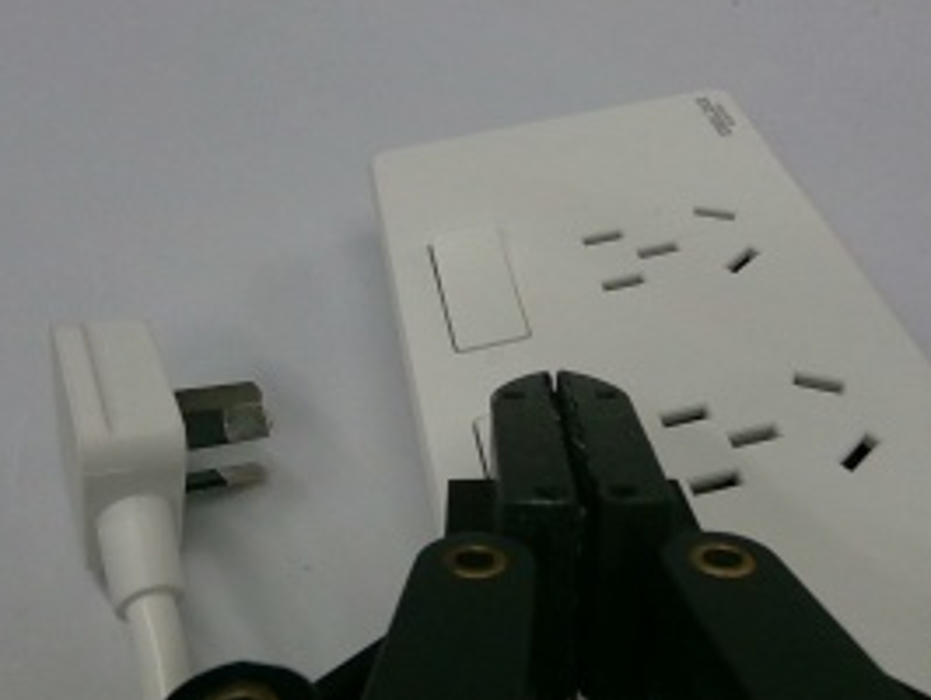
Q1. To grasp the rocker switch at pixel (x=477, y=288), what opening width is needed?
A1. Approximately 1.3 centimetres.

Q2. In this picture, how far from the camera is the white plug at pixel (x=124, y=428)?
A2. It's 11.7 centimetres away.

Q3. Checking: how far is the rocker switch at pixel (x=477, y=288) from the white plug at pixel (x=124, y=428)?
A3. It's about 6.4 centimetres.

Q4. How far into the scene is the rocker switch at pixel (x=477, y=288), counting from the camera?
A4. Close to 14.1 centimetres.

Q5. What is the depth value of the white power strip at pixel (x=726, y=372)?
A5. Maybe 12.6 centimetres.

